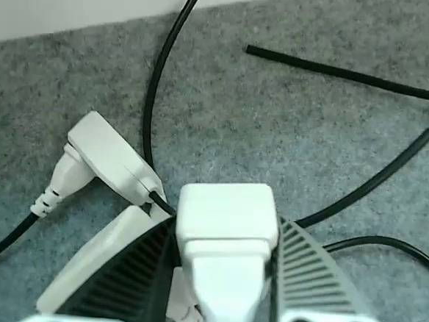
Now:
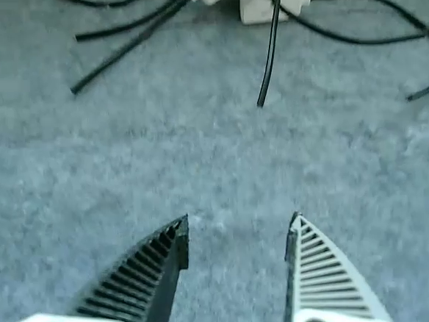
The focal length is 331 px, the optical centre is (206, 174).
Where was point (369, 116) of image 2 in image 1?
out of view
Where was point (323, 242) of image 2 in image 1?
on the gripper
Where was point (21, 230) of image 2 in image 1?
out of view
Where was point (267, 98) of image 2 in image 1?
out of view
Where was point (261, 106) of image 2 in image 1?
out of view
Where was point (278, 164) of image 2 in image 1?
out of view
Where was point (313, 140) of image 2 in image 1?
out of view
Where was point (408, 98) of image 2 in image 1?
out of view
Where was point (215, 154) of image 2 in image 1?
out of view
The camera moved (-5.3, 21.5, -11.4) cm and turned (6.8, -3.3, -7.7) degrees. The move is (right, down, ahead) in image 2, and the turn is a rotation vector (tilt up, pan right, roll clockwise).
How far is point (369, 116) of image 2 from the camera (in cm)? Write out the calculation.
Match in image 1: out of view, so can't triangulate
Estimated depth ≈ 22.5 cm
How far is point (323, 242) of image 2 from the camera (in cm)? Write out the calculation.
Match in image 1: it moves with the camera, so can't triangulate
Estimated depth ≈ 10.7 cm
